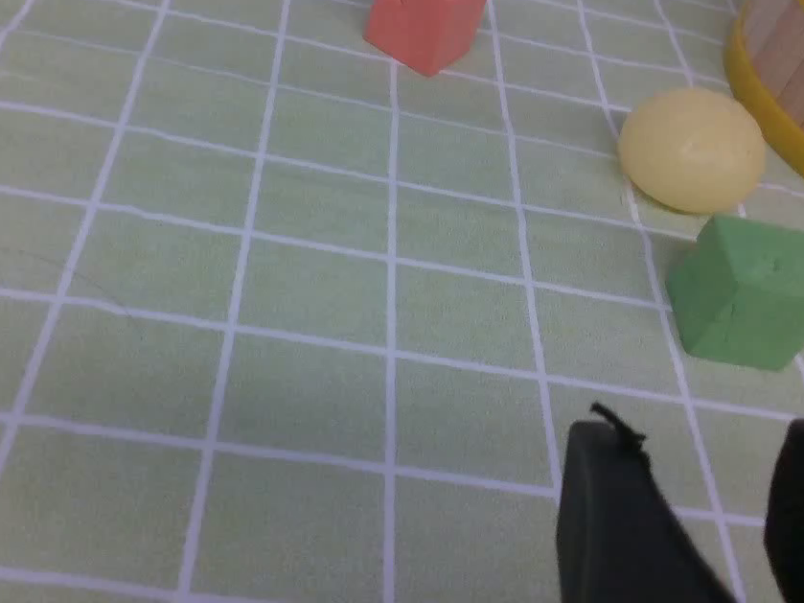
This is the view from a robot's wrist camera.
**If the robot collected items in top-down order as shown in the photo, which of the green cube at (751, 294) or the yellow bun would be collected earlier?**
the yellow bun

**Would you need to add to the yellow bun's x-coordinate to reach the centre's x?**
no

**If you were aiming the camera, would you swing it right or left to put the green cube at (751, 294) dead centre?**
right

